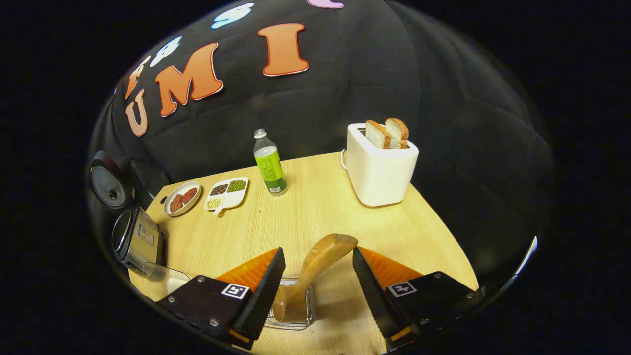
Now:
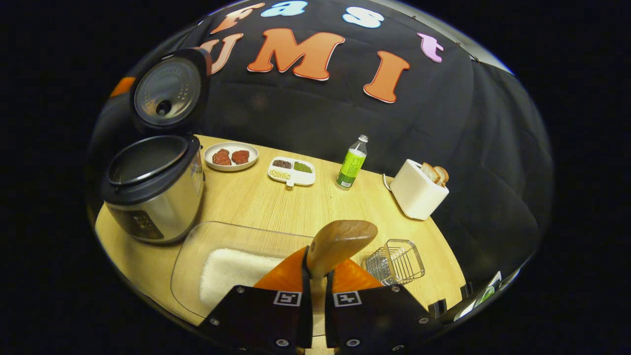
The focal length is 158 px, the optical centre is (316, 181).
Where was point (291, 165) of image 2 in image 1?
[226, 188]
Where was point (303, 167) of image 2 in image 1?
[238, 185]
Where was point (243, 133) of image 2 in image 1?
[197, 168]
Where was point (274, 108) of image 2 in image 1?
[200, 137]
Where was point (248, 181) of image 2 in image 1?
[192, 219]
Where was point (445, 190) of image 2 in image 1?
[411, 151]
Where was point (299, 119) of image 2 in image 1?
[223, 135]
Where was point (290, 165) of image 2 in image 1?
[226, 188]
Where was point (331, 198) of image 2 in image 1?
[260, 213]
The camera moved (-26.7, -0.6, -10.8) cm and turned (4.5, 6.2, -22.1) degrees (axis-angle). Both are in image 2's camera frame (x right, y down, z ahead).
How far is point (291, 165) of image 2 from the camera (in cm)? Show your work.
Match in image 1: (226, 188)
Lens distortion: too large to triangulate
Depth: about 56.3 cm
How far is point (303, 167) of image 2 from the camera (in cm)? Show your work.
Match in image 1: (238, 185)
Lens distortion: too large to triangulate
Depth: about 57.6 cm
